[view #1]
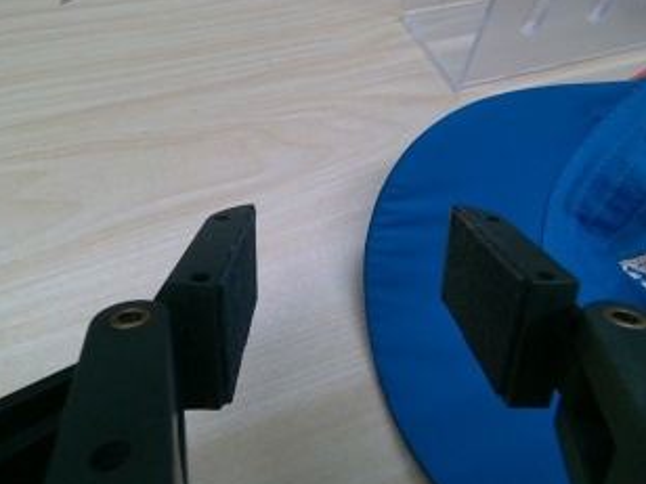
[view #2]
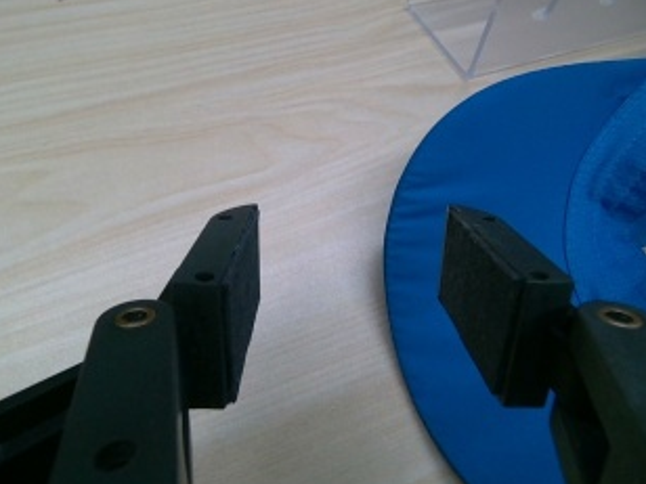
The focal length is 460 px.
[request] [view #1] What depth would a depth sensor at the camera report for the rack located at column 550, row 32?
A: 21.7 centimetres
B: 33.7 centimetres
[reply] A
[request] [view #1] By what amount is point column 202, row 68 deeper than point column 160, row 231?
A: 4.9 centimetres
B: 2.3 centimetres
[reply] A
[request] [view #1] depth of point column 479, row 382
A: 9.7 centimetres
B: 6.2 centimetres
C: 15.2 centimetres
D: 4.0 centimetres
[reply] C
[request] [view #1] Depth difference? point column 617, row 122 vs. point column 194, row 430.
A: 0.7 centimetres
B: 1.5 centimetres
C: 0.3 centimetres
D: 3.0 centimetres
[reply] D
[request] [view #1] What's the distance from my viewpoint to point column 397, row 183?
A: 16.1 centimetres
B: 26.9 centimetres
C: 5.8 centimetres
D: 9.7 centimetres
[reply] A
